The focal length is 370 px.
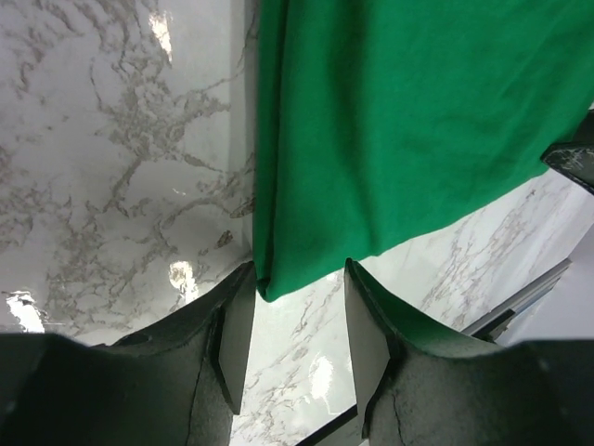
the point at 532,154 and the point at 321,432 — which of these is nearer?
the point at 532,154

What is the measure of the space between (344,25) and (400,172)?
6.8 centimetres

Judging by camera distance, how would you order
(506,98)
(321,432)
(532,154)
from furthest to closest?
1. (321,432)
2. (532,154)
3. (506,98)

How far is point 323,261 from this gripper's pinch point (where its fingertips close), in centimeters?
1.5

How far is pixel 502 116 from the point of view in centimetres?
18.0

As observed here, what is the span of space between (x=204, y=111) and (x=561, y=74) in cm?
18.8

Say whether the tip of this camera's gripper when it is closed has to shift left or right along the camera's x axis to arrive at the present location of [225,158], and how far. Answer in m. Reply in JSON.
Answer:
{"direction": "left", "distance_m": 0.024}

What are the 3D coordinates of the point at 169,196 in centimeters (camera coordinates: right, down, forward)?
(-4.2, -0.9, 11.6)

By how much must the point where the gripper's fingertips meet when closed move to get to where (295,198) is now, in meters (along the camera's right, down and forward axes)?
(-0.001, -0.028, -0.015)

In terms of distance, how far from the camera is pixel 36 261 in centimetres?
10.3

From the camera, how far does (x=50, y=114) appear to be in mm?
85

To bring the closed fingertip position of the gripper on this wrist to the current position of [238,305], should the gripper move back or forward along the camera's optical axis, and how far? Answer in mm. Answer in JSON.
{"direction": "back", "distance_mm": 45}

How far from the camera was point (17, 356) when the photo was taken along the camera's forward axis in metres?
0.03

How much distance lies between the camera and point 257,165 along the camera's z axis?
12.8 cm

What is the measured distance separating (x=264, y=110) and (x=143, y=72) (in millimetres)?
37

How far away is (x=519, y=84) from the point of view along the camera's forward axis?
0.573 ft

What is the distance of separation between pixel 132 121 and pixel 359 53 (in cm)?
7.0

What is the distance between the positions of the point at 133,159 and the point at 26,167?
25 millimetres

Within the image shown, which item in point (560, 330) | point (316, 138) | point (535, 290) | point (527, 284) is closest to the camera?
point (316, 138)

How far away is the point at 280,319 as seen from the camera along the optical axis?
7.76 inches

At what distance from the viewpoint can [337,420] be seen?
1.268ft

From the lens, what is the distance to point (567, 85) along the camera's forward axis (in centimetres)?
19.4

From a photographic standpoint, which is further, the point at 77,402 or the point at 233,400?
the point at 233,400

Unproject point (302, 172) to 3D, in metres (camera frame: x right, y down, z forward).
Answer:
(0.000, -0.018, 0.129)

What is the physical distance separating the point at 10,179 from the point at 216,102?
56 mm

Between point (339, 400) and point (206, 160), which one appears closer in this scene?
point (206, 160)

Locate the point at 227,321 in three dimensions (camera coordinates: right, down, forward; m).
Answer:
(-0.018, 0.024, 0.090)
